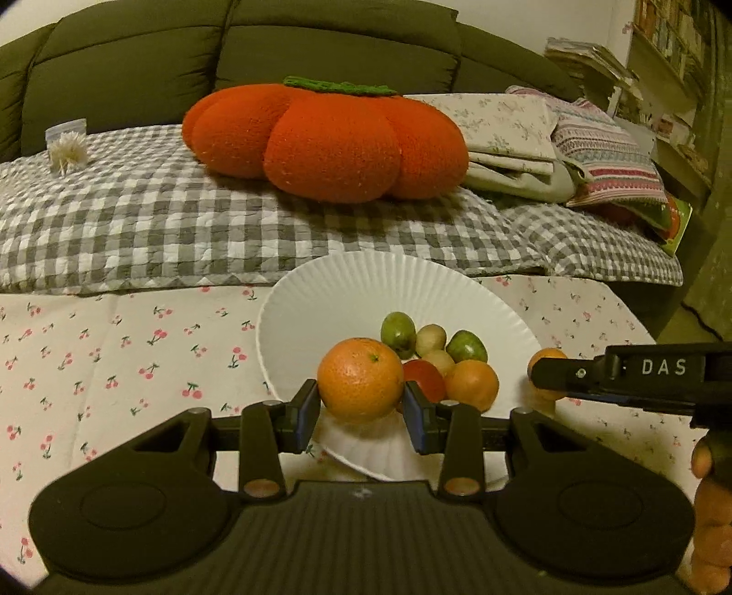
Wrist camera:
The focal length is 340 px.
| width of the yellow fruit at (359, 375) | 3.6 centimetres |
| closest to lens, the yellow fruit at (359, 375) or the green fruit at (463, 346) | the yellow fruit |
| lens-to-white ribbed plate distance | 25.5 centimetres |
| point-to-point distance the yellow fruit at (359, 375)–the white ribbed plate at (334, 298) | 12.6 centimetres |
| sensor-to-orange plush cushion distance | 26.7 centimetres |
